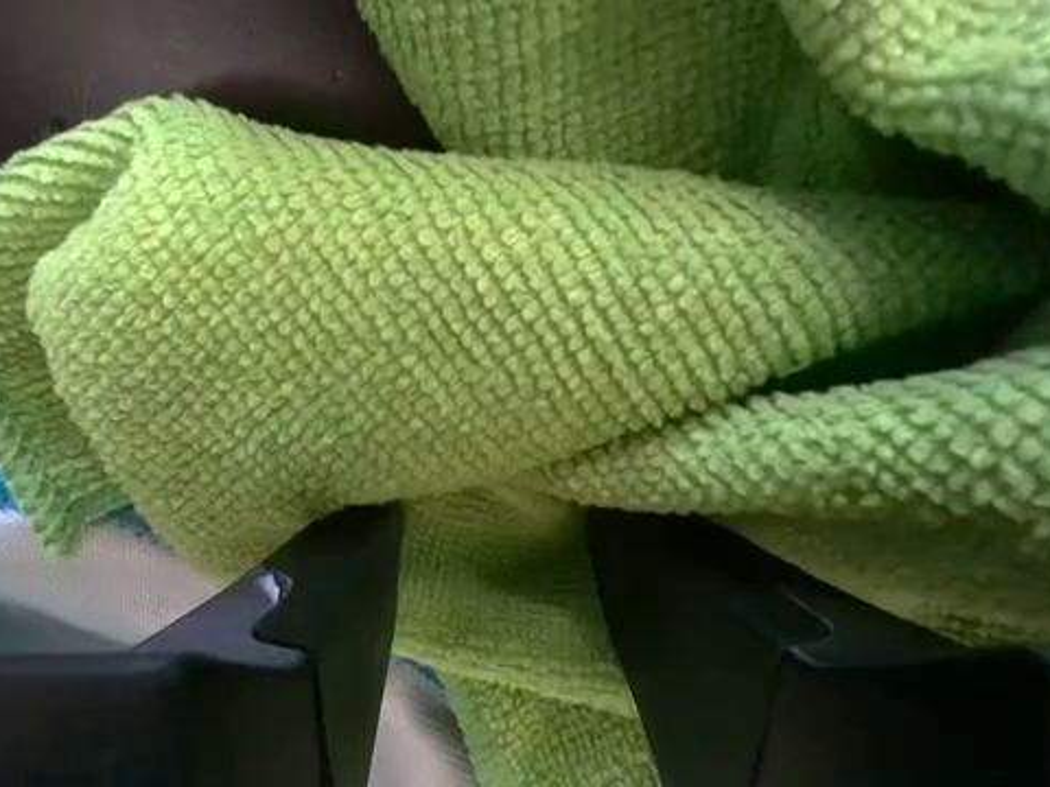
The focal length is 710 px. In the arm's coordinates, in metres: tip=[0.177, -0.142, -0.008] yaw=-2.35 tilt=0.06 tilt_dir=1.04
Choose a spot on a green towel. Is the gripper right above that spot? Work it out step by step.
Green towel: at (493, 525)
Going straight down, the gripper lands at: (512, 511)
Error right in the picture ~ -0.003 m
Error up in the picture ~ 0.004 m
Picture right, in the arm's axes = (cos(yaw), sin(yaw)) = (cos(-2.35), sin(-2.35)) = (-0.703, -0.711)
Picture up, in the arm's axes = (-sin(yaw), cos(yaw)) = (0.711, -0.703)
Move = error right * picture right + error up * picture up = -0.003 * (-0.703, -0.711) + 0.004 * (0.711, -0.703) = (0.005, -0.001) m
New position = tip + move = (0.177, -0.142) + (0.005, -0.001) = (0.182, -0.143) m
Distance to move = sqrt(0.005**2 + (-0.001)**2) = 0.005 m
Lined up (within 0.02 m)? 0.005 < 0.02, so yes
